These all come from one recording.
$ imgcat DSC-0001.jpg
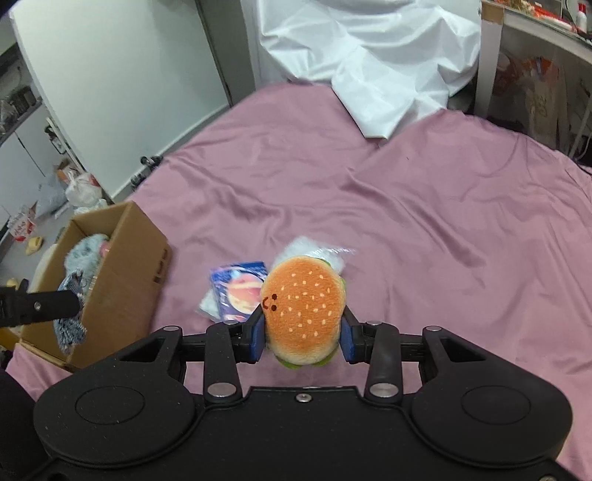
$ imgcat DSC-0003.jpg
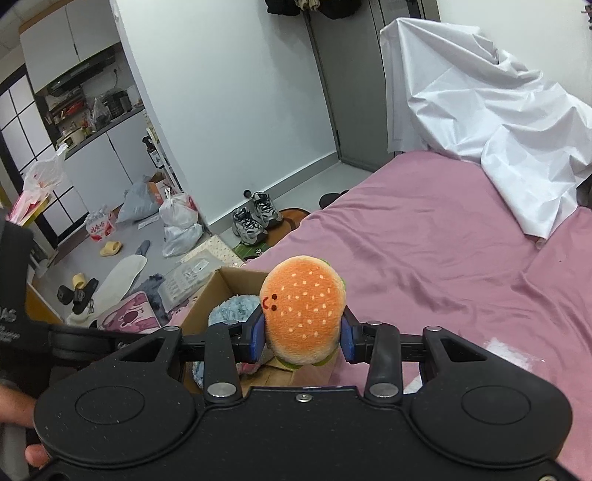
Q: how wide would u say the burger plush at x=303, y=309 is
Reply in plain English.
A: That'd be about 3.7 cm.
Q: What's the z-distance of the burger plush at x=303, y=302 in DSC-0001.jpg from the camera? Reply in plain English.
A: Its depth is about 12.0 cm.
